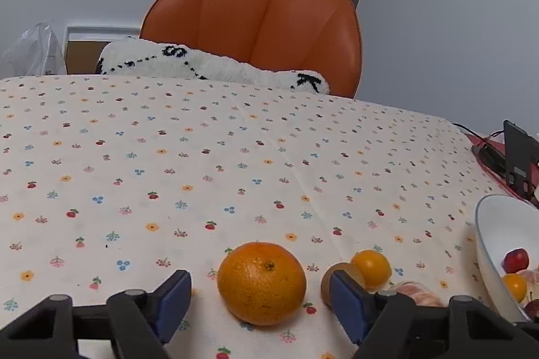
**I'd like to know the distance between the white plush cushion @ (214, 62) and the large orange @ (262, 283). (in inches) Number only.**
23.2

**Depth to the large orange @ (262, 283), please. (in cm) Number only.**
15.2

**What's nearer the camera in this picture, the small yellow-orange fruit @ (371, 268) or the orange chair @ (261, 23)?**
small yellow-orange fruit

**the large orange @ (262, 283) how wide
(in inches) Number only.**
1.7

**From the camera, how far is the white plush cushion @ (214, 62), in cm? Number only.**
64.9

